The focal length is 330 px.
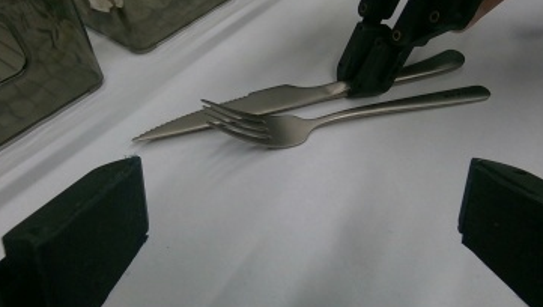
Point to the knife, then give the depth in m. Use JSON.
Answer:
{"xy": [256, 103], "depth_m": 0.196}

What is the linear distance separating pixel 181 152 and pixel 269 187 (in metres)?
0.051

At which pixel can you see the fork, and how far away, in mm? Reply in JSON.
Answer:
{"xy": [279, 127], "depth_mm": 186}

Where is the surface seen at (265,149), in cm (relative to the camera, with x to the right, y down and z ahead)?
(-0.3, -0.2, 17.9)

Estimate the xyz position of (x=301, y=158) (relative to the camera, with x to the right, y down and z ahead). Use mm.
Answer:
(16, 3, 178)

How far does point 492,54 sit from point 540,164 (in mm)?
107

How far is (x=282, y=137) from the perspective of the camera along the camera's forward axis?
182 millimetres

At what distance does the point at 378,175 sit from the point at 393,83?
0.247 ft

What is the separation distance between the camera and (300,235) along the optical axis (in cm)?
15.1

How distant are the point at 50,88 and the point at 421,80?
22.7cm

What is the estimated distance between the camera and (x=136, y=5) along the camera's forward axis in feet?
0.643

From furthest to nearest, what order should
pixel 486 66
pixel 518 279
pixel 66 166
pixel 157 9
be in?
pixel 486 66 → pixel 157 9 → pixel 66 166 → pixel 518 279

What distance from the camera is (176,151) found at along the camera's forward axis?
17.4 cm

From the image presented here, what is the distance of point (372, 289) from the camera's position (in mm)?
139

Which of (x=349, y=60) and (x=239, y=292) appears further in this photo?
(x=349, y=60)

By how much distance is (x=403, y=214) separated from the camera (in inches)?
6.37

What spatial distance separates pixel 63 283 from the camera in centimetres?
5.9

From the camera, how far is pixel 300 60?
229 mm

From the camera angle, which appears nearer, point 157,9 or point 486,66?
point 157,9
